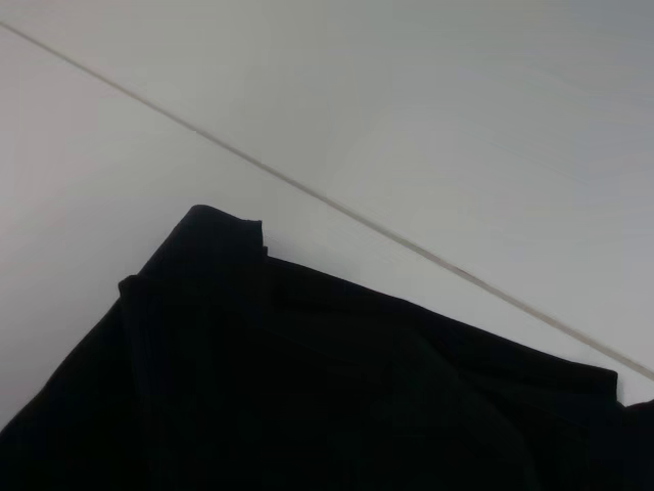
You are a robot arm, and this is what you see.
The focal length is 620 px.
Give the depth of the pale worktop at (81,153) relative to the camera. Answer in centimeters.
36.3cm.
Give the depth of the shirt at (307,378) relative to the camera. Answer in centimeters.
27.2cm.
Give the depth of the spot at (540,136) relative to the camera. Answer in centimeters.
40.8cm.
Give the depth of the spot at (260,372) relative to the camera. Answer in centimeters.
27.2cm.
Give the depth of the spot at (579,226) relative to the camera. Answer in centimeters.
36.1cm.
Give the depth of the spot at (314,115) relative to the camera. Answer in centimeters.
40.2cm.
